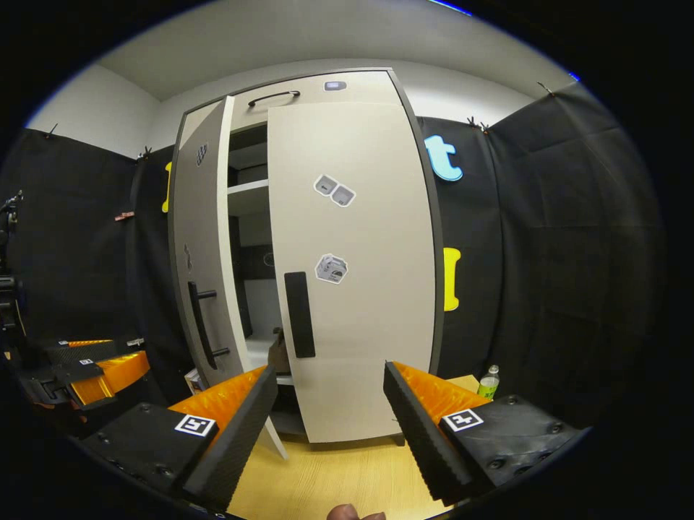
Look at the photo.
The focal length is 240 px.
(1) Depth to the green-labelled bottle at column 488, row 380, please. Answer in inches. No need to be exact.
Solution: 21
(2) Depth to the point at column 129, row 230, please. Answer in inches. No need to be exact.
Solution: 32
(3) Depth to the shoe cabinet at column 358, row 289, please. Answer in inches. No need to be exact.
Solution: 14
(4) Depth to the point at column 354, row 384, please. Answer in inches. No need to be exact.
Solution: 15
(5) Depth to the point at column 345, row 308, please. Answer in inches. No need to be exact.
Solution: 14
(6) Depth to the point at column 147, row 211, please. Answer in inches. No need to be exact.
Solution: 33
